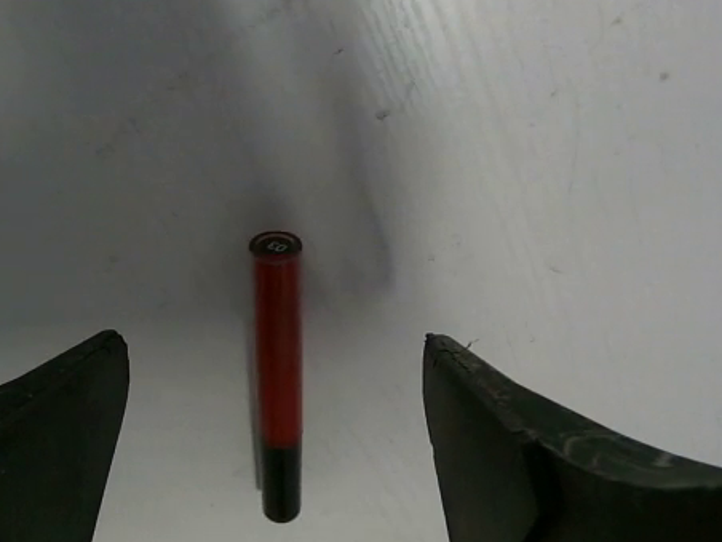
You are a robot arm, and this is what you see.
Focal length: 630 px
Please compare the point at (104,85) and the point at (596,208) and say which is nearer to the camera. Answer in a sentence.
The point at (104,85) is nearer.
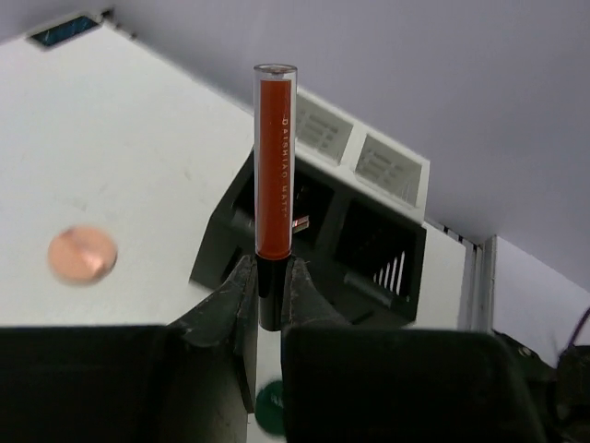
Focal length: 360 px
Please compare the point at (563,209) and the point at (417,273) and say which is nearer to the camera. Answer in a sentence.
The point at (417,273) is nearer.
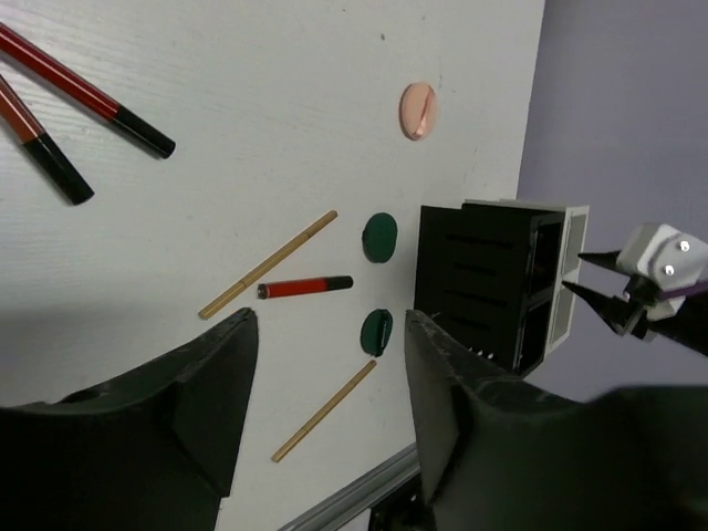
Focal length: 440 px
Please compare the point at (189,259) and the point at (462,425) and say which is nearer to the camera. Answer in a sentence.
The point at (462,425) is nearer.
